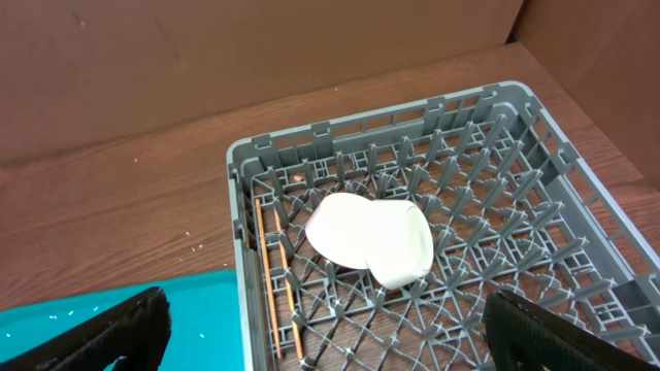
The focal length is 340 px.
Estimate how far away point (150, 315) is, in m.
0.085
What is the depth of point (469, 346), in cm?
42.9
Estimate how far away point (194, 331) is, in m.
0.473
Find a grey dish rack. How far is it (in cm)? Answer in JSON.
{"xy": [468, 153], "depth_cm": 58.1}
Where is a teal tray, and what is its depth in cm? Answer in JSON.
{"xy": [204, 346], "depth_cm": 46.1}
